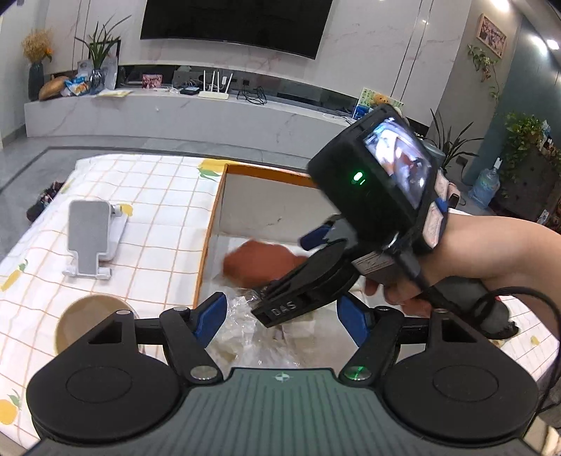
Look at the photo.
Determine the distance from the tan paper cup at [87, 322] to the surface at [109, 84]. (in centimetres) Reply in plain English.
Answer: The actual distance between the tan paper cup at [87, 322] and the surface at [109, 84] is close to 197.0 cm.
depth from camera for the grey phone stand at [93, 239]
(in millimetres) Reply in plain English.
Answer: From the viewpoint of this photo, the grey phone stand at [93, 239] is 258 mm away.
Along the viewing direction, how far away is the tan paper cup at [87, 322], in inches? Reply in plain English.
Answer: In camera coordinates, the tan paper cup at [87, 322] has a depth of 6.2 in.
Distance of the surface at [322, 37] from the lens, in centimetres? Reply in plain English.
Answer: From the lens, the surface at [322, 37] is about 139.3 cm away.
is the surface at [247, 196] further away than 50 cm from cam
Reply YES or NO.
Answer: NO
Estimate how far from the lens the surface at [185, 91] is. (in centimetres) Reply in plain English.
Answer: The distance from the camera to the surface at [185, 91] is 144.0 cm.
